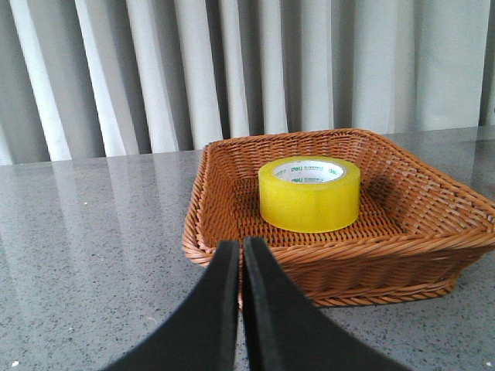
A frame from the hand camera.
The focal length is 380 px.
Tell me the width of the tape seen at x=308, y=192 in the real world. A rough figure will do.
0.11 metres
